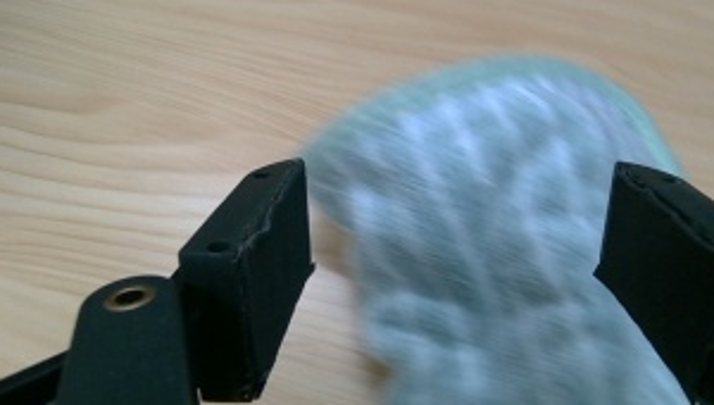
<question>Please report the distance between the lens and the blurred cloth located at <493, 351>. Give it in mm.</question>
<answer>160 millimeters.</answer>
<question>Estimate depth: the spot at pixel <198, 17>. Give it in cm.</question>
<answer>26.7 centimeters.</answer>
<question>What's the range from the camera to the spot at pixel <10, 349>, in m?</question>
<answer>0.178 meters.</answer>
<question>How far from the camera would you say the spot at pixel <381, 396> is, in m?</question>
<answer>0.161 meters.</answer>
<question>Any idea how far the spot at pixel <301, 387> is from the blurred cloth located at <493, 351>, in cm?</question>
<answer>6.1 centimeters.</answer>
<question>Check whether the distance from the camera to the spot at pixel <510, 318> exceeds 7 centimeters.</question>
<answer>Yes.</answer>
